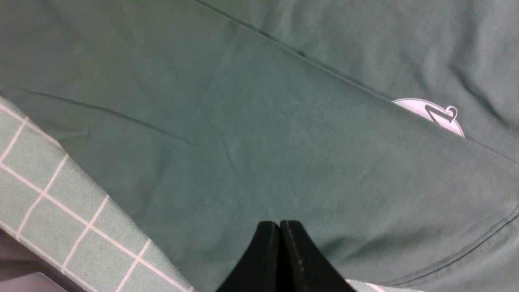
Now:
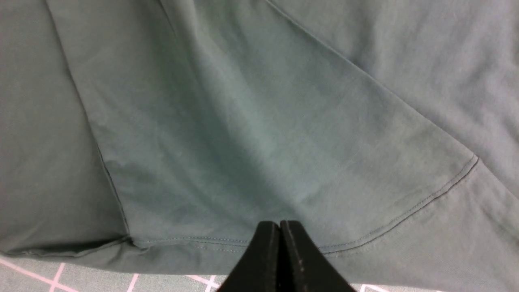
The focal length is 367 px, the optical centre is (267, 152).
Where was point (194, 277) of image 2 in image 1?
hidden
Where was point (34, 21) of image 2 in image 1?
out of view
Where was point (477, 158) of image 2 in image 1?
out of view
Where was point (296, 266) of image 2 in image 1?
on the gripper
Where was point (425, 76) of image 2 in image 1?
out of view
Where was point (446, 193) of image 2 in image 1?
out of view
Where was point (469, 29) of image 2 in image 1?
out of view
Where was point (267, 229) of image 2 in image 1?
on the gripper
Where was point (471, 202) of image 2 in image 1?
out of view
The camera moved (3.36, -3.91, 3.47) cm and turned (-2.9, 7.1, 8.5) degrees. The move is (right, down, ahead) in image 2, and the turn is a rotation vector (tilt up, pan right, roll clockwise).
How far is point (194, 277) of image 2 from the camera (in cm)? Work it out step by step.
Same point in image 1: hidden, so can't triangulate
Estimated depth ≈ 24.5 cm
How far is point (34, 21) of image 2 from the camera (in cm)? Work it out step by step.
Same point in image 1: out of view, so can't triangulate
Estimated depth ≈ 24.3 cm
